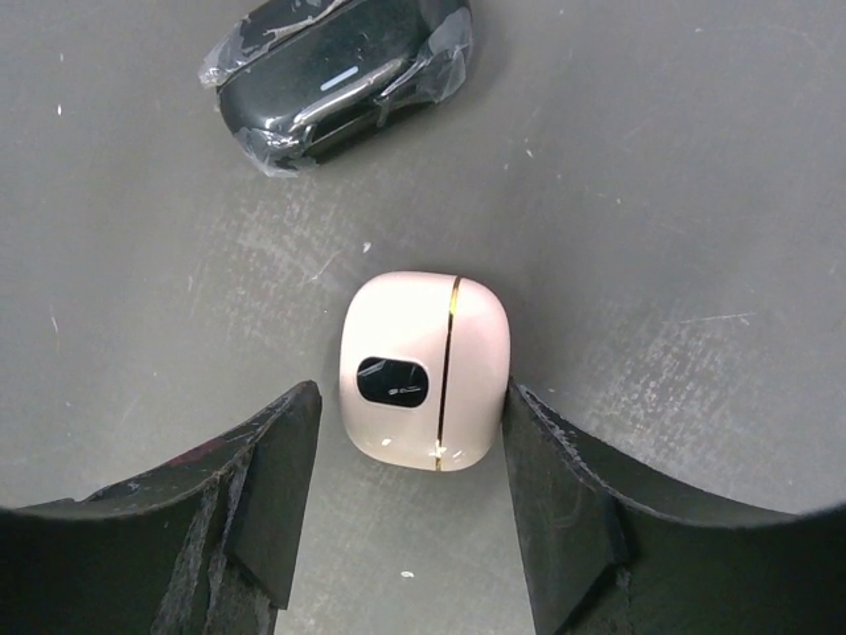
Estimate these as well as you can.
Prompt: teleop here, will the cream-white charging case fit between the pads at 2 cm open?
Response: nope

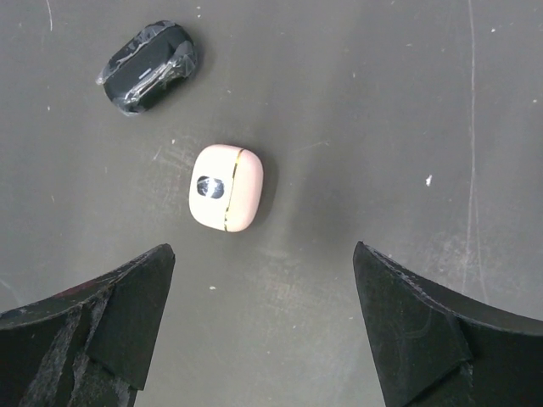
Prompt: teleop here, will the pale pink charging case fit between the pads at 8 cm open?
Response: yep

